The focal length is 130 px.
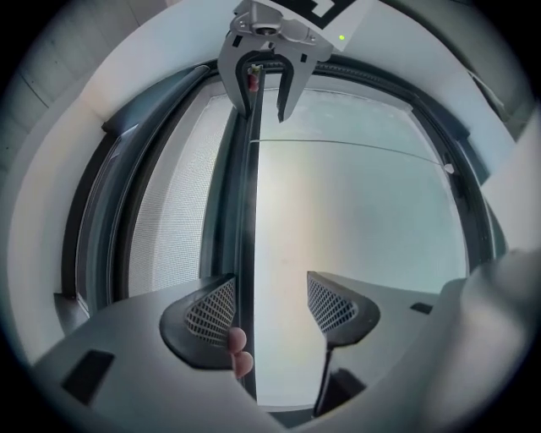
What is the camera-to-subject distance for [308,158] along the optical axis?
214 mm

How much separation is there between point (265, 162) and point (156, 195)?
205 millimetres

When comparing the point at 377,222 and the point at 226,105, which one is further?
the point at 226,105

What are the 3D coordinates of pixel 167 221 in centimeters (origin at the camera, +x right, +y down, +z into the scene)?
(-18.6, 1.2, 19.6)

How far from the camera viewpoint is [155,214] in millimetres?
180

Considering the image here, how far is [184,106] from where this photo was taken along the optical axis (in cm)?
19.6

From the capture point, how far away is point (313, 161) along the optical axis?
8.32 inches

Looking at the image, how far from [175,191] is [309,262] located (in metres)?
0.27

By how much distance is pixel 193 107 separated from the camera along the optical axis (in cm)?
23.8

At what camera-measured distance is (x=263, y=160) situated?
0.22 metres

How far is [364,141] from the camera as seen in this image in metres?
0.22

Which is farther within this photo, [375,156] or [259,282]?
[375,156]

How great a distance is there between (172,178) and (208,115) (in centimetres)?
22.2

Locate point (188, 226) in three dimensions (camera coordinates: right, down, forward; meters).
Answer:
(-0.135, 0.020, 0.191)

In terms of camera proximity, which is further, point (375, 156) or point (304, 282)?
point (375, 156)

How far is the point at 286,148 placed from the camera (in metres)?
0.23

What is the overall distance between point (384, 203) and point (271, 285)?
228mm
